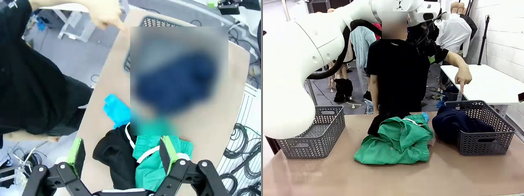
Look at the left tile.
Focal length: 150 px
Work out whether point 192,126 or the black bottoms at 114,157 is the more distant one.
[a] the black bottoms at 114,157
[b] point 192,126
b
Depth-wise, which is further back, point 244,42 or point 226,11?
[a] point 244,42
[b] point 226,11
a
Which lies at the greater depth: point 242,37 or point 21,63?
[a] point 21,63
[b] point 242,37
b
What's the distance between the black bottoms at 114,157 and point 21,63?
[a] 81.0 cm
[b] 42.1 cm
b
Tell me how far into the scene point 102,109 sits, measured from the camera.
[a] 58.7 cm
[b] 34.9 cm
a
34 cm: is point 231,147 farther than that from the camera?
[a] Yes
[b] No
a
